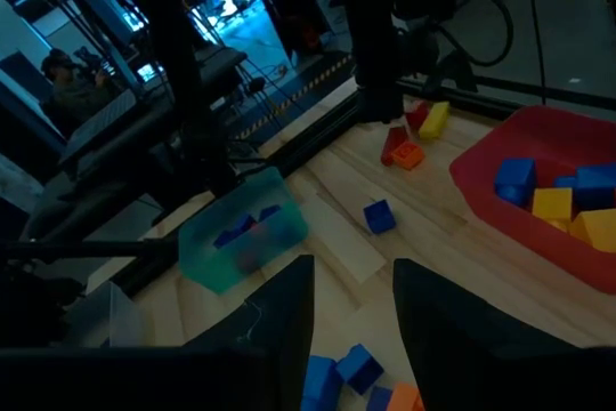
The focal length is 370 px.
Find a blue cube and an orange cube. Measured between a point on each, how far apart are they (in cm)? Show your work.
Blue cube: pixel (358, 367), depth ~ 32.3 cm
Orange cube: pixel (408, 154), depth ~ 51.9 cm
Difference across the image ~ 23.2 cm
Depth difference = 51.9 - 32.3 = 19.6 cm
Total distance = sqrt(difference across the image**2 + depth difference**2) = sqrt(23.2**2 + 19.6**2) = 30.4 cm
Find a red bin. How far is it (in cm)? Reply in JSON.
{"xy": [568, 140], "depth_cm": 38.3}
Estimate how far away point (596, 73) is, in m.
1.71
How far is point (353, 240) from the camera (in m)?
0.48
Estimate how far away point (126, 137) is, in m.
0.88
